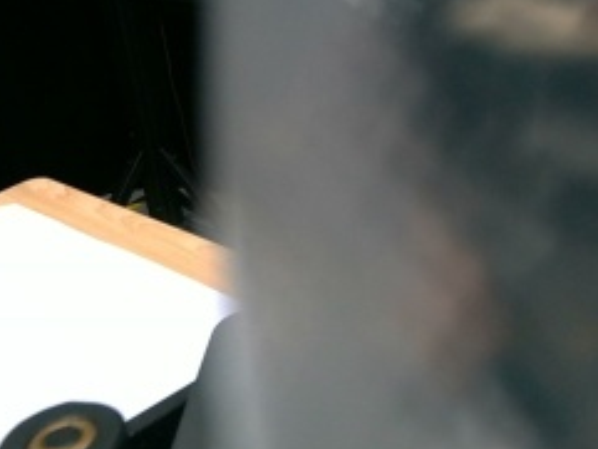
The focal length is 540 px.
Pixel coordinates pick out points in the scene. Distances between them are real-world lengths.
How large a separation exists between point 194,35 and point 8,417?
4.085ft

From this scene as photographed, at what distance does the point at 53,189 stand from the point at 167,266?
235 millimetres

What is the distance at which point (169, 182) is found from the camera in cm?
165.5

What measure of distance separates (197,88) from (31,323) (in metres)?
1.168

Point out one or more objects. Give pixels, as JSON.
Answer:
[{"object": "bag", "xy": [499, 204]}]

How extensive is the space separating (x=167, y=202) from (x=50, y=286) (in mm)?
1202

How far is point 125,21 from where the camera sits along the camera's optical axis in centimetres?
139.7

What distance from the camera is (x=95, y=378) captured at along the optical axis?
41.4 cm

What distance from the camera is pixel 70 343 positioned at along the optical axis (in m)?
0.447

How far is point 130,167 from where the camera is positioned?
5.418 ft

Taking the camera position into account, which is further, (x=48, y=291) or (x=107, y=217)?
(x=107, y=217)

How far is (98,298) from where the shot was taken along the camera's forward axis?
48.9 centimetres

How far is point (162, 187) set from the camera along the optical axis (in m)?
1.657

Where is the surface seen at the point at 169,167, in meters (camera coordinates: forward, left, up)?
(1.626, 0.381, 0.171)

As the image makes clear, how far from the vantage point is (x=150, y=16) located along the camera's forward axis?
1.431m

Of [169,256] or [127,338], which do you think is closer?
[127,338]

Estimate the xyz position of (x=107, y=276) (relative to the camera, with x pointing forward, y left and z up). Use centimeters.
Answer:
(51.5, 17.7, -4.8)
